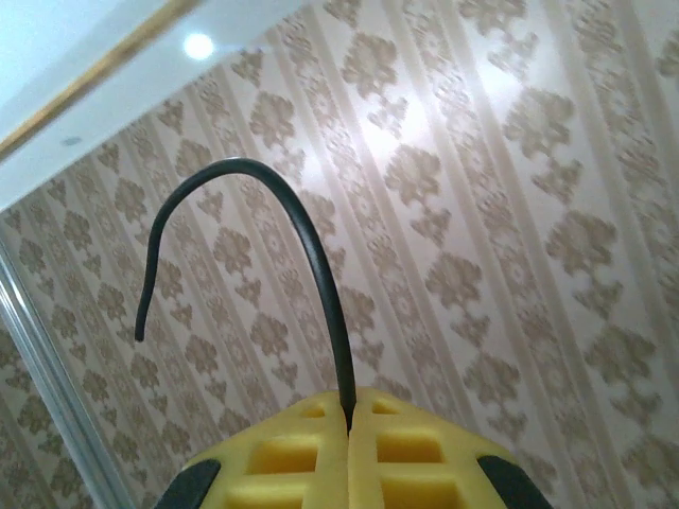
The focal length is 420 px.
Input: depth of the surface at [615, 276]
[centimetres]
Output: Somewhere near 43.4 centimetres.
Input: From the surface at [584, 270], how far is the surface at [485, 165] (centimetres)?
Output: Roughly 15.5 centimetres in a straight line.
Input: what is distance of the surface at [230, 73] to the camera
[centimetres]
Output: Estimated at 53.3 centimetres.
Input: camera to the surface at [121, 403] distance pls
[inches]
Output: Maybe 30.3 inches.
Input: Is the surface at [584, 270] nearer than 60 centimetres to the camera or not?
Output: yes
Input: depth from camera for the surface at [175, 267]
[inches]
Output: About 25.4 inches.
